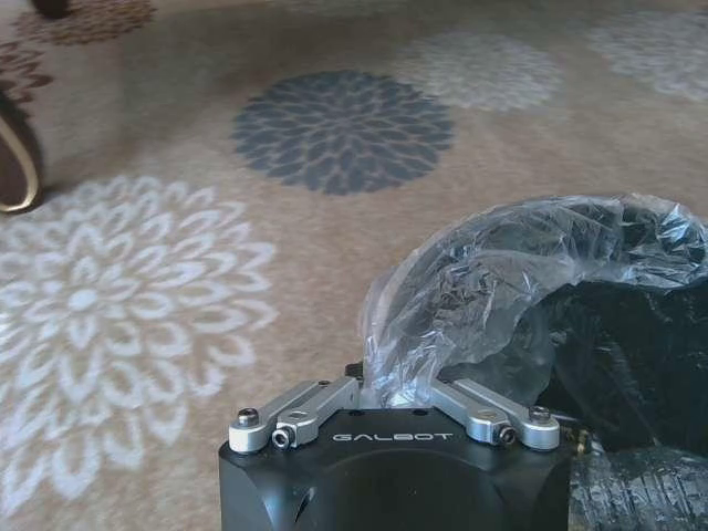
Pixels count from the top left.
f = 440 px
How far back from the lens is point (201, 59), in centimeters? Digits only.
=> 89.6
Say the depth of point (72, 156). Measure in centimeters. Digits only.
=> 68.4
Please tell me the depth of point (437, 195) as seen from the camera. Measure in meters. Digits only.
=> 0.637
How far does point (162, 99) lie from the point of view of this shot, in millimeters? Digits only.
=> 796
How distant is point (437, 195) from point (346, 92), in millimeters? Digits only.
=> 318
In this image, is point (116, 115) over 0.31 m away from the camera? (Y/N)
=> Y
